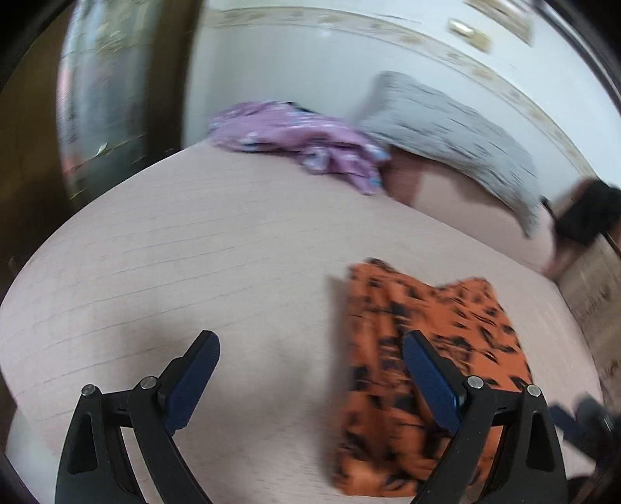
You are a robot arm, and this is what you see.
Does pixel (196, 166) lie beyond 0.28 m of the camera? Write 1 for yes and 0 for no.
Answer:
1
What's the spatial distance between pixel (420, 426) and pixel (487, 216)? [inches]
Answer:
I get 26.9 in.
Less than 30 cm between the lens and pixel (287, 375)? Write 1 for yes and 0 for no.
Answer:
1
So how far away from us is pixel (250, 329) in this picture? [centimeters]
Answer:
Depth: 20.4 cm.
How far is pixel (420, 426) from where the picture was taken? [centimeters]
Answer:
The camera is 11.4 cm from pixel (420, 426).
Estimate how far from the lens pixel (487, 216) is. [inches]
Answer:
About 21.8 in from the camera.
